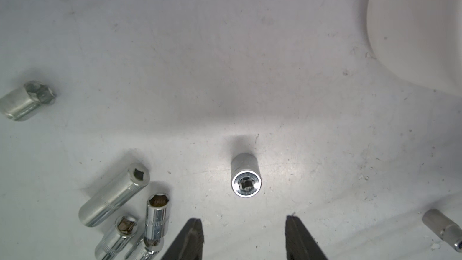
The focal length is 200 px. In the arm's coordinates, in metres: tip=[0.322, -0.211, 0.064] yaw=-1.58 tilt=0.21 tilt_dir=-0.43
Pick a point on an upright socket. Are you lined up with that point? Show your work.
Upright socket: pixel (245, 180)
Going straight down, the gripper lands at: (231, 185)
Error right in the picture ~ 0.009 m
Error up in the picture ~ 0.001 m
Picture right, in the arm's axes = (cos(yaw), sin(yaw)) = (cos(-1.58), sin(-1.58)) = (-0.009, -1.000)
Picture up, in the arm's axes = (-sin(yaw), cos(yaw)) = (1.000, -0.009)
Move = error right * picture right + error up * picture up = 0.009 * (-0.009, -1.000) + 0.001 * (1.000, -0.009) = (0.001, -0.009) m
New position = tip + move = (0.322, -0.211) + (0.001, -0.009) = (0.323, -0.220) m
Length of the move = sqrt(0.001**2 + (-0.009)**2) = 0.009 m
Lined up (within 0.02 m)? 0.009 < 0.02, so yes
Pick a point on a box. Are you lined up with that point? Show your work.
Box: pixel (424, 27)
Going straight down, the gripper lands at: (231, 185)
Error right in the picture ~ 0.072 m
Error up in the picture ~ 0.083 m
Picture right, in the arm's axes = (cos(yaw), sin(yaw)) = (cos(-1.58), sin(-1.58)) = (-0.009, -1.000)
Picture up, in the arm's axes = (-sin(yaw), cos(yaw)) = (1.000, -0.009)
Move = error right * picture right + error up * picture up = 0.072 * (-0.009, -1.000) + 0.083 * (1.000, -0.009) = (0.082, -0.073) m
New position = tip + move = (0.322, -0.211) + (0.082, -0.073) = (0.404, -0.284) m
Length of the move = sqrt(0.082**2 + (-0.073)**2) = 0.110 m
Lined up (within 0.02 m)? 0.110 >= 0.02, so no
